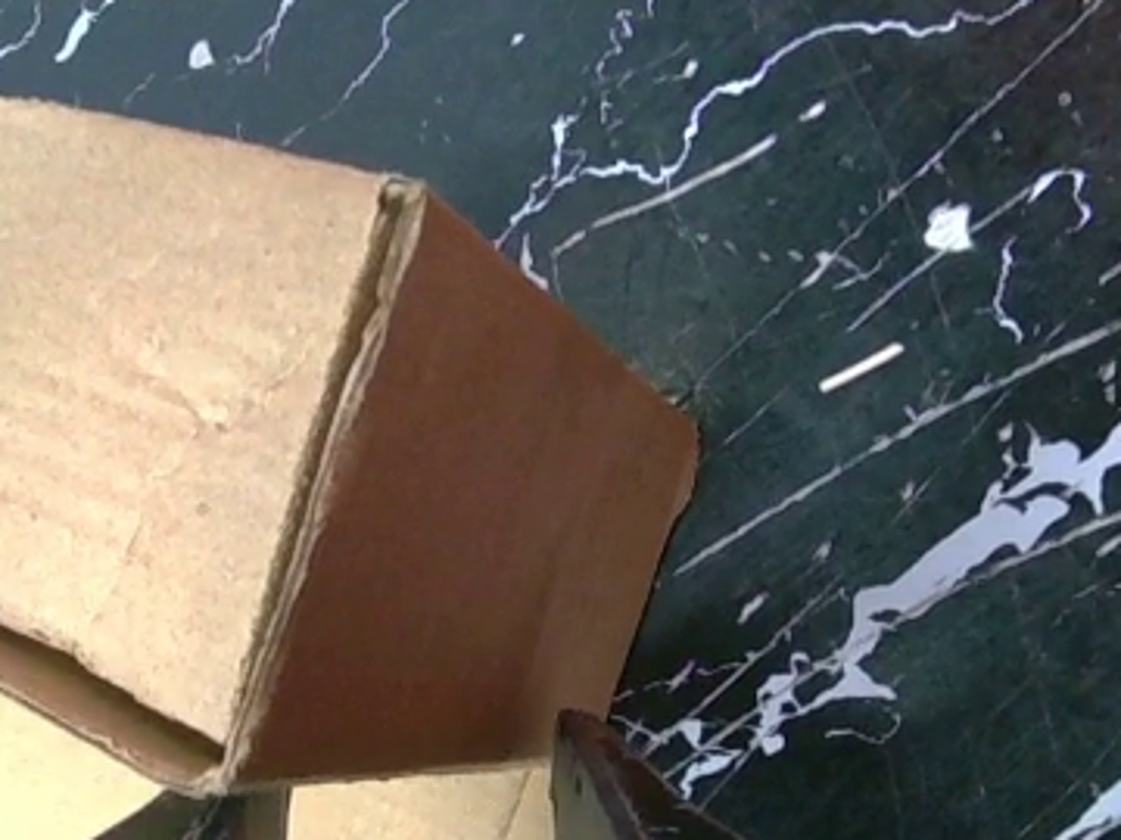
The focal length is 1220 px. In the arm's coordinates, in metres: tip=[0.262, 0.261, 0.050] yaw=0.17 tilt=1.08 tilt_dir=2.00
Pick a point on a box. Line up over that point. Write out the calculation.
Box: at (263, 483)
Spot straight below the gripper: (424, 747)
Offset right in the image ≈ 0.013 m, ignoring height (the point only appears left of the landing spot because of the viewpoint)
Offset up in the image ≈ 0.020 m
Image right, in the arm's axes = (cos(yaw), sin(yaw)) = (cos(0.17), sin(0.17)) = (0.986, 0.169)
Image up, in the arm's axes = (-sin(yaw), cos(yaw)) = (-0.169, 0.986)
Move = offset right × image right + offset up × image up = 0.013 × (0.986, 0.169) + 0.020 × (-0.169, 0.986) = (0.009, 0.022) m
Goal = tip + move = (0.262, 0.261) + (0.009, 0.022) = (0.271, 0.283) m
Length of the move = √(0.009² + 0.022²) = 0.024 m
Already lined up (within 0.02 m)? 0.024 ≥ 0.02, so no
